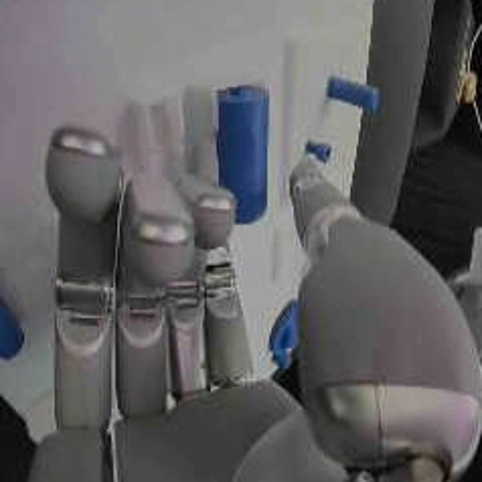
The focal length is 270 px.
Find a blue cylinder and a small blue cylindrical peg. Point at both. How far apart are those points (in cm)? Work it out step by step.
Blue cylinder: at (244, 110), depth ≈ 12.4 cm
Small blue cylindrical peg: at (355, 94), depth ≈ 19.4 cm
Difference across the image ≈ 9.3 cm
Depth difference = 19.4 - 12.4 = 7.0 cm
Straight-line distance = √(difference across the image² + depth difference²) = √(9.3² + 7.0²) = 11.6 cm
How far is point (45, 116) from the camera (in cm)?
8.5
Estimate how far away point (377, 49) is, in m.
0.290
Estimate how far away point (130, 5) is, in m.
0.094
